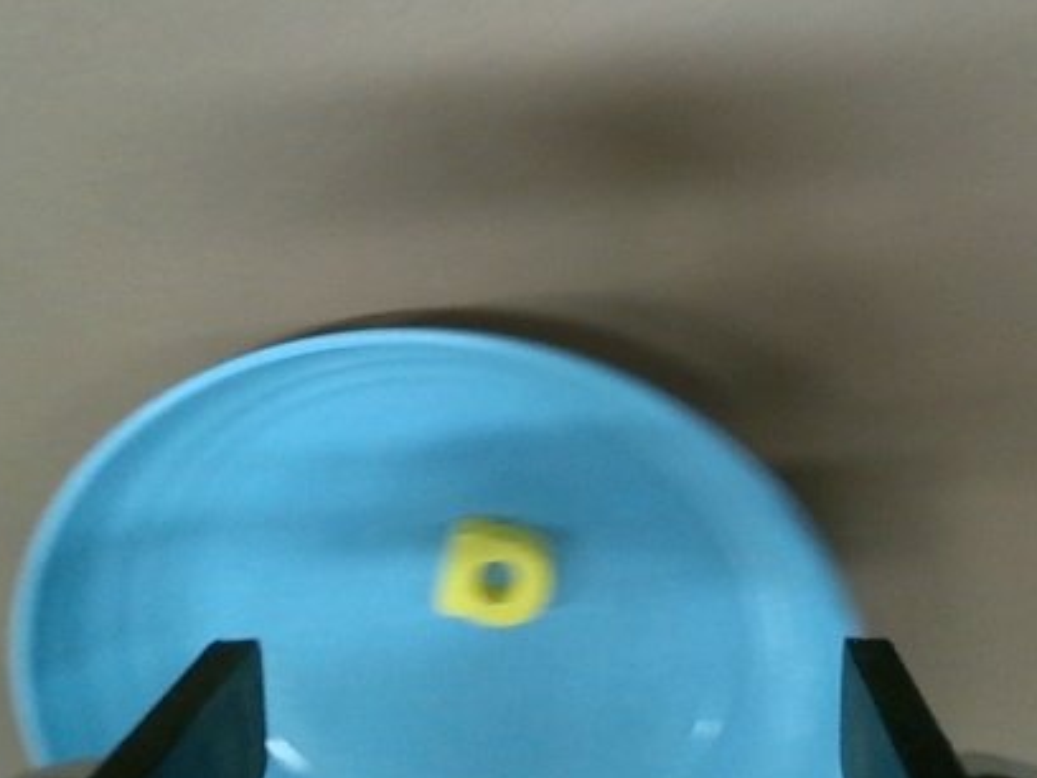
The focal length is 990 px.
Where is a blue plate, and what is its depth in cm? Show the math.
Pixel: (578, 685)
Endpoints: (16, 607), (852, 607)
Span in pixels = 852 - 16 = 836 px
Actual span: about 18.9 cm
Depth = focal length * actual span / span in pixels = 990 * 18.9 / 836 = 22.4 cm
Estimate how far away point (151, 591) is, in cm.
23.9
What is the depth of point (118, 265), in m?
0.223
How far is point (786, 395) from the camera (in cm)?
22.8
